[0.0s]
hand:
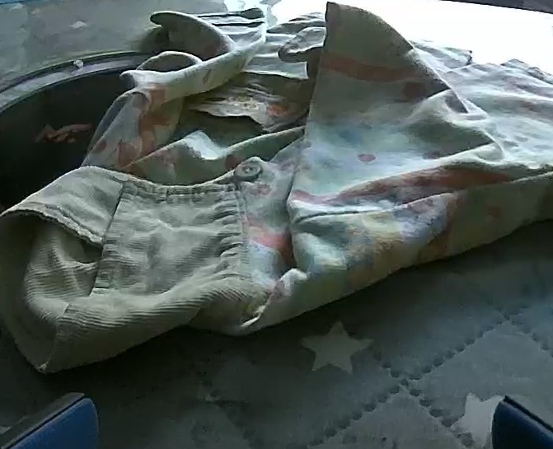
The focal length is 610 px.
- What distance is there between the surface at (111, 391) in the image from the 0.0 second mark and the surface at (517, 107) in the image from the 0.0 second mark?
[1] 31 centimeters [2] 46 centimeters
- 1
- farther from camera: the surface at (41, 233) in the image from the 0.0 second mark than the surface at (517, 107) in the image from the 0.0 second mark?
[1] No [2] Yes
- 1
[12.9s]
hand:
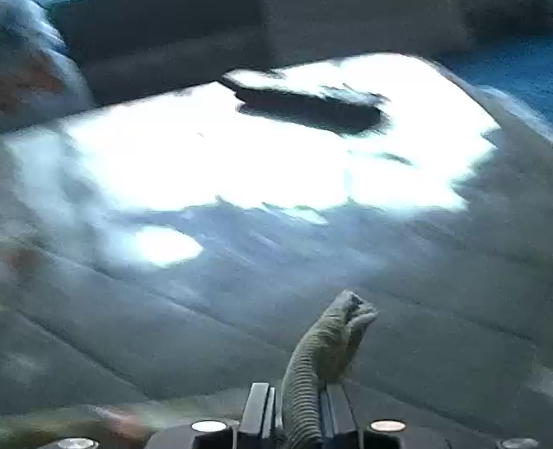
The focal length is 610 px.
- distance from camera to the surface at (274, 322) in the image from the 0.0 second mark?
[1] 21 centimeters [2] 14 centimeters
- 1
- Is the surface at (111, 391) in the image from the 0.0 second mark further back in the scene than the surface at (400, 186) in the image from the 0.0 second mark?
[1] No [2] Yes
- 1
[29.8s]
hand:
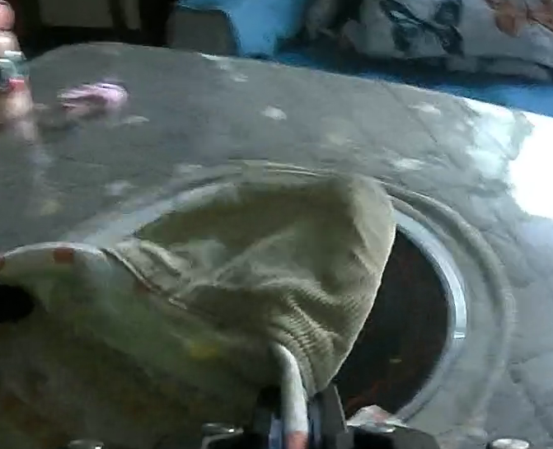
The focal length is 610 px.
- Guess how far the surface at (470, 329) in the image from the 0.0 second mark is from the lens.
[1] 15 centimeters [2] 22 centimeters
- 2
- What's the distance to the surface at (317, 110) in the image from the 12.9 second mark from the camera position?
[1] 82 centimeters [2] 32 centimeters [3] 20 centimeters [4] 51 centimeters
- 4
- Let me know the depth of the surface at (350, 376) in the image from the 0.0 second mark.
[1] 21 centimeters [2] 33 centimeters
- 1
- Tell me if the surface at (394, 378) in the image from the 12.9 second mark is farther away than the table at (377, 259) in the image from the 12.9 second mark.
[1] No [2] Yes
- 1
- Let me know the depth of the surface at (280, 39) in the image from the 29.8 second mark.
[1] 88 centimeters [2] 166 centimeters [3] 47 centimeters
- 2
